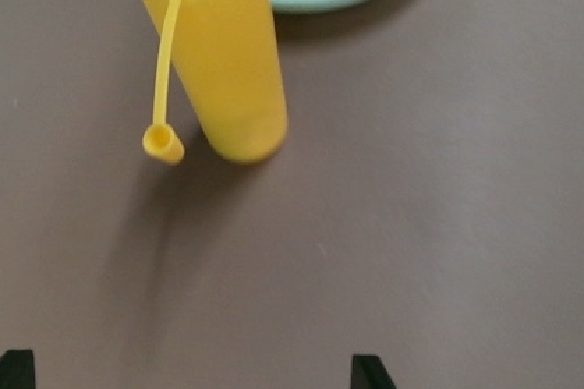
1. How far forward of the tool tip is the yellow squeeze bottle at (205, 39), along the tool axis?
4.6 cm.
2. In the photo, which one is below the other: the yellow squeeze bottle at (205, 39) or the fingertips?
The fingertips.
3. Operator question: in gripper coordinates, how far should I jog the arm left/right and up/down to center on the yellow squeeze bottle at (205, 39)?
0.1 cm right, 10.2 cm up.
